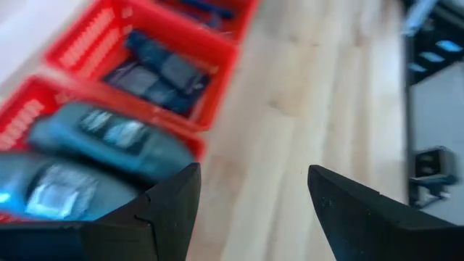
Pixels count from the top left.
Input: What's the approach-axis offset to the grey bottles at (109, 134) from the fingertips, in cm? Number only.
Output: 7.1
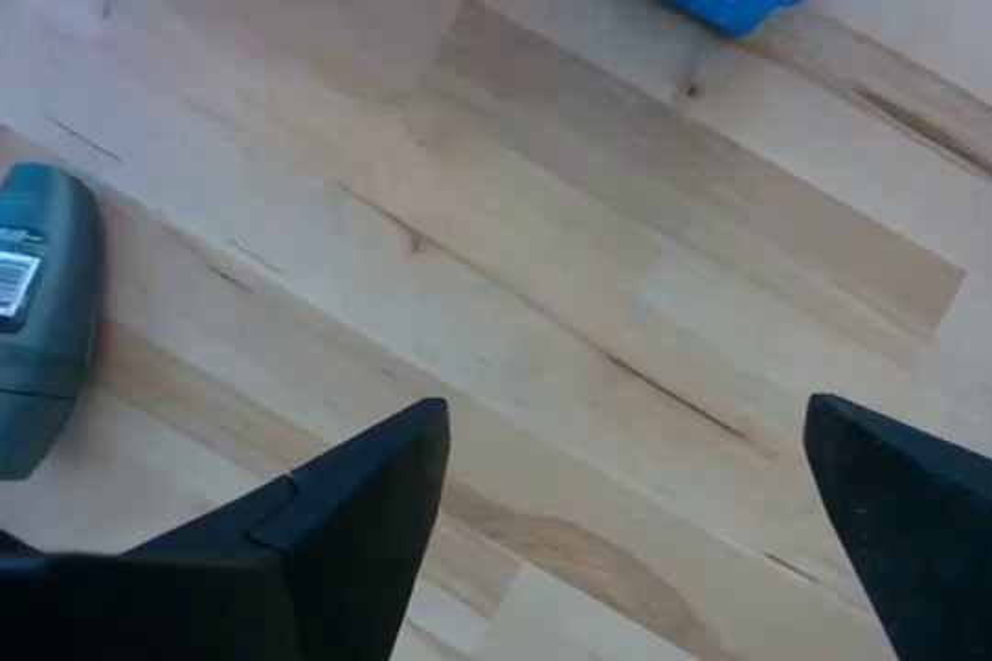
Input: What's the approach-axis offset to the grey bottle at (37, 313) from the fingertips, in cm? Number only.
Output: 10.0
